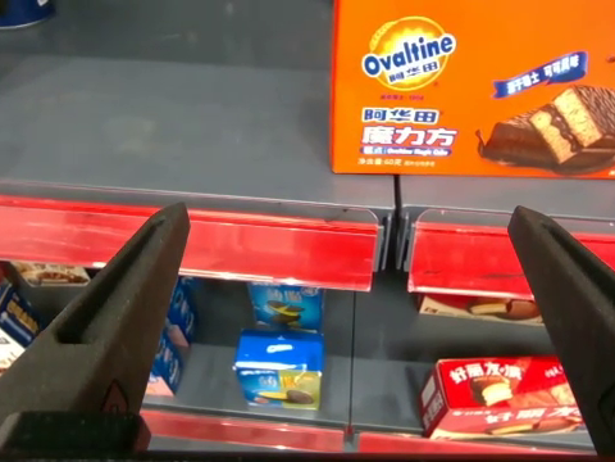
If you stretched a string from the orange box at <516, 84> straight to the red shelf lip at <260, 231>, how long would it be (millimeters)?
They're about 145 mm apart.

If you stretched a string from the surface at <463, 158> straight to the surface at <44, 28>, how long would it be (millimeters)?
They're about 354 mm apart.

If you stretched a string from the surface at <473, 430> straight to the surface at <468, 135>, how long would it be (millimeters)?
They're about 414 mm apart.

